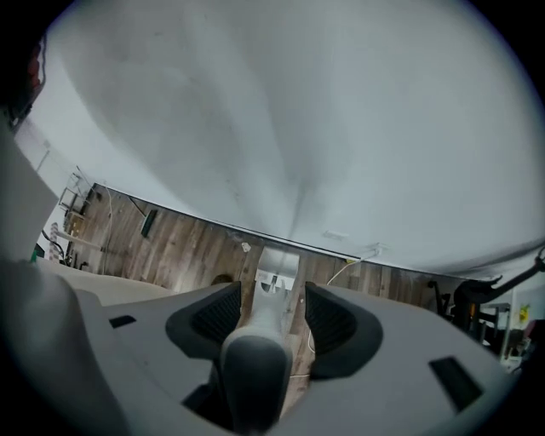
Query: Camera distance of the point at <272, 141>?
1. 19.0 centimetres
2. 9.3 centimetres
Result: 1
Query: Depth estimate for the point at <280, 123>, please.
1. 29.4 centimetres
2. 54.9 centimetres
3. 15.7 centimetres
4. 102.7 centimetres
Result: 3
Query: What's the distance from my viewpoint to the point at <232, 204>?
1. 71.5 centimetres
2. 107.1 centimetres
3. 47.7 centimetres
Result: 3
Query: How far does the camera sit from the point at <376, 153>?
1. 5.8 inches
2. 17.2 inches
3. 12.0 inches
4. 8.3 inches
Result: 1
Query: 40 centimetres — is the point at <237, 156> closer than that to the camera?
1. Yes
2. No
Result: 1
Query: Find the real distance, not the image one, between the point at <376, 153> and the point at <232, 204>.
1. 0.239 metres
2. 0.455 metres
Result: 2
